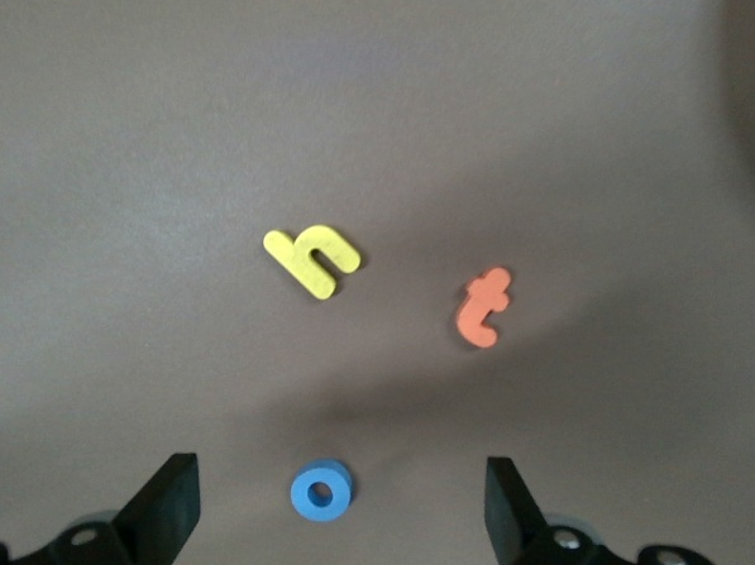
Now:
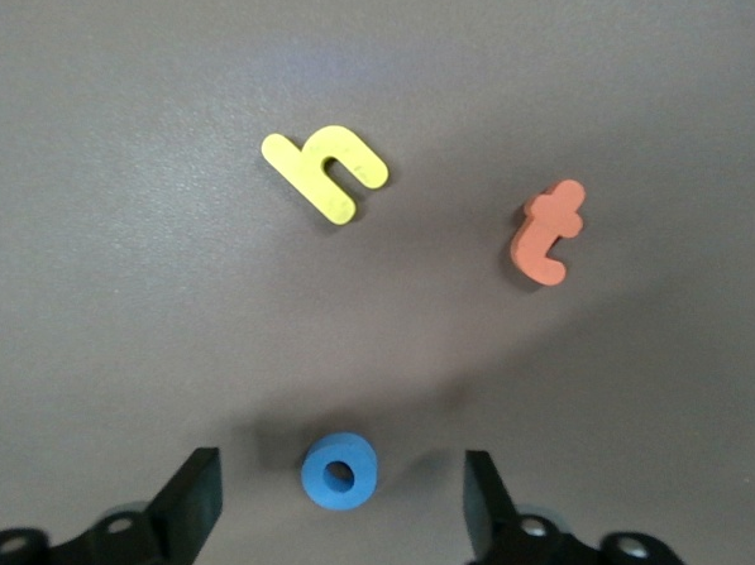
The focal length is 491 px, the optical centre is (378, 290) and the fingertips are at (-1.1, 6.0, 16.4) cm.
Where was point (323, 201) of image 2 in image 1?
[309, 281]
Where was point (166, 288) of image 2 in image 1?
[185, 344]
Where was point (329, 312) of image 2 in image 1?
[314, 364]
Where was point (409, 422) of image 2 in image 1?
[377, 449]
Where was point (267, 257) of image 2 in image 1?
[265, 321]
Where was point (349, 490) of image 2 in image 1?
[328, 505]
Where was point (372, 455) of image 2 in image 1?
[347, 477]
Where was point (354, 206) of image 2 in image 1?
[334, 285]
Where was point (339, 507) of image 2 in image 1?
[320, 518]
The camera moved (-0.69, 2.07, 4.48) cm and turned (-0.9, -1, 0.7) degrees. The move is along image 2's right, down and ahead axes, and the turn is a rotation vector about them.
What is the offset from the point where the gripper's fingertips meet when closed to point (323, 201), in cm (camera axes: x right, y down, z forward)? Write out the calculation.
Same point in image 1: (309, 281)
Lens distortion: small
Without the rotation = (309, 281) rotated by (0.9, 1, -0.7) degrees = (318, 274)
Parallax in y = 274 - 201 = 73 px
Pixels from centre = 274 - 290 = -16 px
Depth = (focal length * move down - pixels from centre * move ahead) / parallax = (491 * 2.07 - (-16) * 4.48) / 73 = (1016.37 - (-71.68)) / 73 = 1088.05 / 73 = 14.9 cm
Right of the camera = (x - centre x) * depth / focal length = (323 - 378) * 14.9 / 491 = -1.7 cm
Down from the camera = (y - centre y) * depth / focal length = (201 - 290) * 14.9 / 491 = -2.7 cm
Offset = (right, down, depth) - fingertips = (-1.7, -2.7, 14.9) - (-1.1, 6.0, 16.4) = (-0.6, -8.7, -1.5) cm
Is that point where the fingertips would close? no
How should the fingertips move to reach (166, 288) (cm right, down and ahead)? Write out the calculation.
Same point in image 1: (185, 344)
Lens distortion: small
Without the rotation = (185, 344) rotated by (0.9, 1, -0.7) degrees = (196, 338)
Parallax in y = 338 - 288 = 50 px
Pixels from centre = 338 - 290 = 48 px
Depth = (focal length * move down - pixels from centre * move ahead) / parallax = (491 * 2.07 - 48 * 4.48) / 50 = (1016.37 - 215.04) / 50 = 801.33 / 50 = 16.0 cm
Right of the camera = (x - centre x) * depth / focal length = (166 - 378) * 16.0 / 491 = -6.9 cm
Down from the camera = (y - centre y) * depth / focal length = (288 - 290) * 16.0 / 491 = -0.1 cm
Offset = (right, down, depth) - fingertips = (-6.9, -0.1, 16.0) - (-1.1, 6.0, 16.4) = (-5.8, -6.1, -0.4) cm
Is that point where the fingertips would close? no
